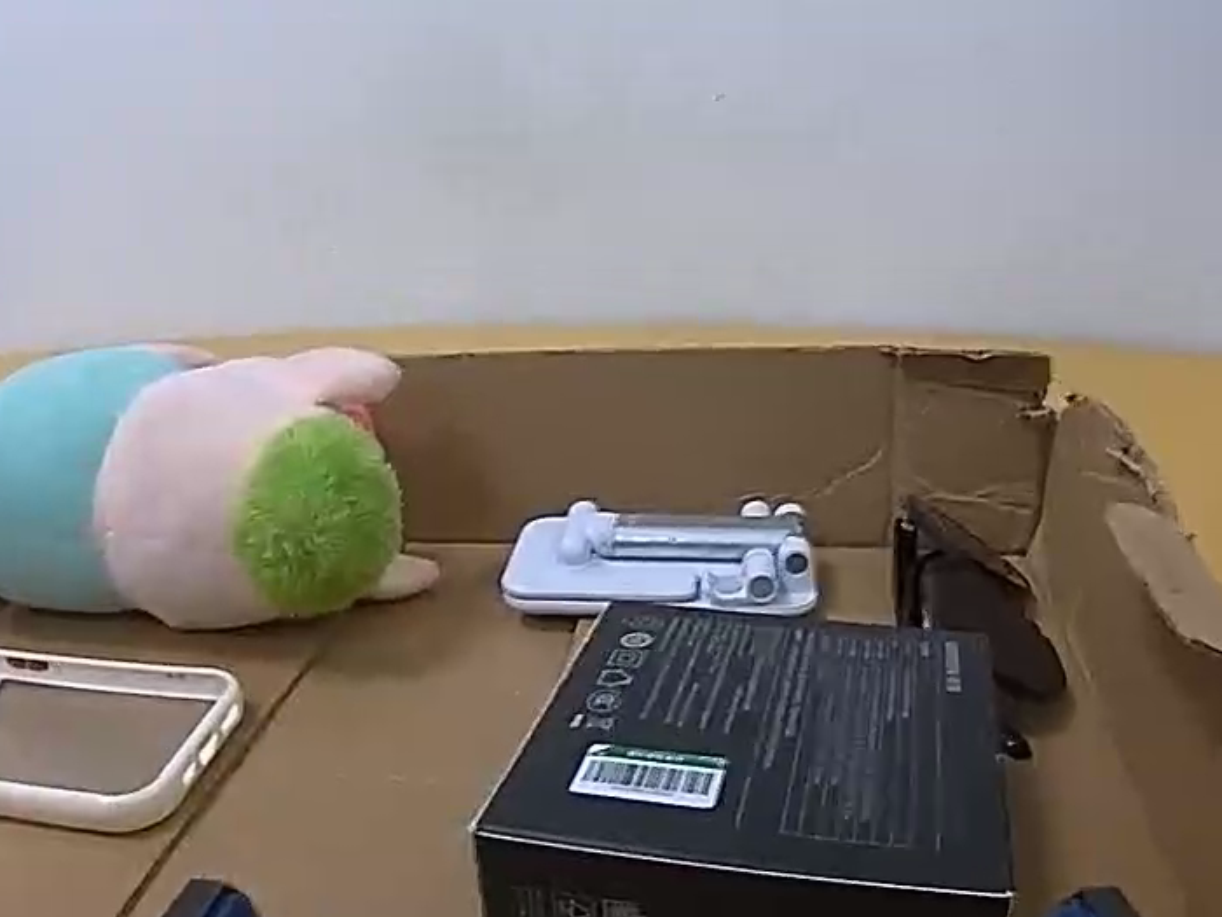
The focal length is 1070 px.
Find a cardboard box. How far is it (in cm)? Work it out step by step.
Pixel: (744, 818)
Edge pixels: (493, 795), (1009, 847)
Size in pixels = sqrt((1009 - 493)^2 + (847 - 795)^2) = 519 px
Real size ≈ 9.9 cm
Distance from the camera = focal length * real size / size in pixels = 1070 * 9.9 / 519 = 20.4 cm
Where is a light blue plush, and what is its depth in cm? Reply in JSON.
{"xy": [27, 448], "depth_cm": 32.8}
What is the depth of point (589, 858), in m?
0.19
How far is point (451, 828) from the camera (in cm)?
26.7
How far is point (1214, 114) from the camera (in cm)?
75.8
